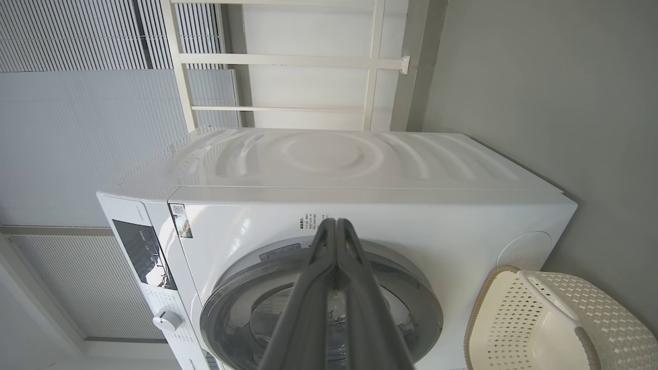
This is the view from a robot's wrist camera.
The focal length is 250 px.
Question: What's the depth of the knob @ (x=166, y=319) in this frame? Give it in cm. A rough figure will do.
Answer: 45 cm.

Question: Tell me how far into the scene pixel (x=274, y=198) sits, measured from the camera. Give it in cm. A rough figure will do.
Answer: 38 cm.

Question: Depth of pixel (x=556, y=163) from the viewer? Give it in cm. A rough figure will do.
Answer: 44 cm.

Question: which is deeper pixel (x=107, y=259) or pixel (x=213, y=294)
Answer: Pixel (x=107, y=259).

